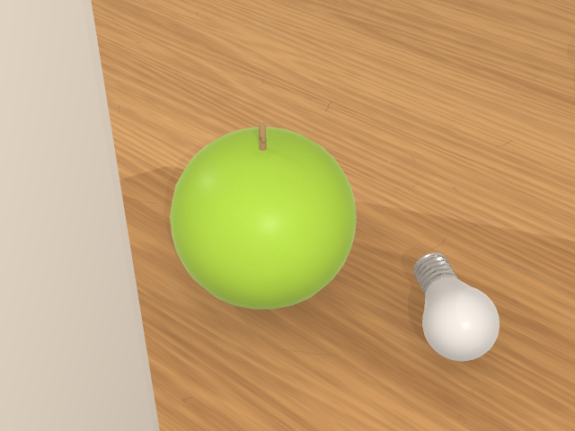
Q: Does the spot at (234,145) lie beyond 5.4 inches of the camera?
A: yes
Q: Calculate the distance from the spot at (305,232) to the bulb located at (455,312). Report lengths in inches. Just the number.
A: 2.3
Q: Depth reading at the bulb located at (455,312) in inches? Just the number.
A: 11.0
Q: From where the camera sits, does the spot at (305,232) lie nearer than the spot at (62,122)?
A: no
